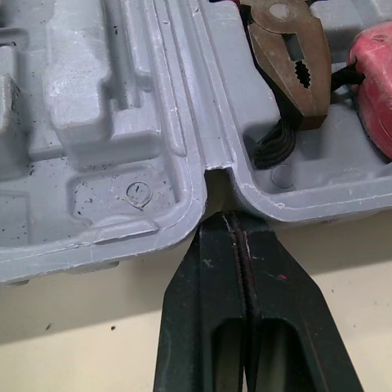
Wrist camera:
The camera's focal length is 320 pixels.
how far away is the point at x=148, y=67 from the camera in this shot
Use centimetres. about 11.3 cm
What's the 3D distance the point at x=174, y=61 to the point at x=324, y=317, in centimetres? about 9.0 cm
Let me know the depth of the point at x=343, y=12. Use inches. about 4.9 in
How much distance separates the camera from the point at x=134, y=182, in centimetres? about 10.8 cm
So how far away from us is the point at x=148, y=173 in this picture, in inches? about 4.3 in
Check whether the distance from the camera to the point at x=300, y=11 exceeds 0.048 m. yep
